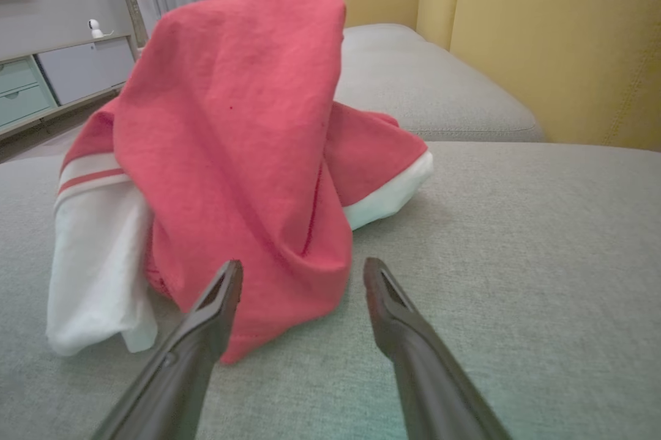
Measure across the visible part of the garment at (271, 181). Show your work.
True size: about 21.2 cm
Edges: (60, 171), (419, 188)
Size in the image = sqrt((419 - 60)^2 + (188 - 171)^2) = 359 px
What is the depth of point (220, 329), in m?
0.08
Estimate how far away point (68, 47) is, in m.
1.96
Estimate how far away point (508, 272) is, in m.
0.17
